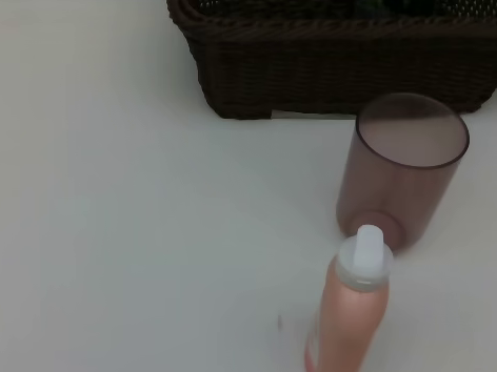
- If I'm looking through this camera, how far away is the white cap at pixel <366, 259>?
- 0.320 m.
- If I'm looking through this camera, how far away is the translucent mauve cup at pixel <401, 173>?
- 0.384 m.
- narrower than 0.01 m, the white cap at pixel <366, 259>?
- No.
